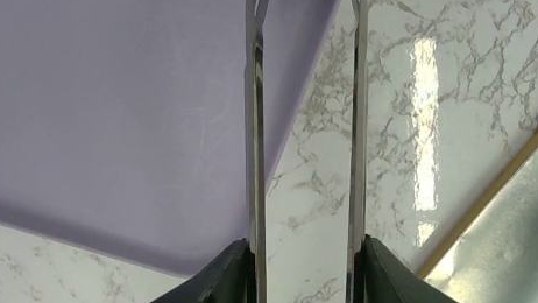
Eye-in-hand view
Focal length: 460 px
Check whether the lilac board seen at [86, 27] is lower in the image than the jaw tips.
no

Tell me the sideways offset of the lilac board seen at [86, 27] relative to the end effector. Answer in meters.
left 0.107 m

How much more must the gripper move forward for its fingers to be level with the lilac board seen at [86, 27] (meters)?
0.122 m

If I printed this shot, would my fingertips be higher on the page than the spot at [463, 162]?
no

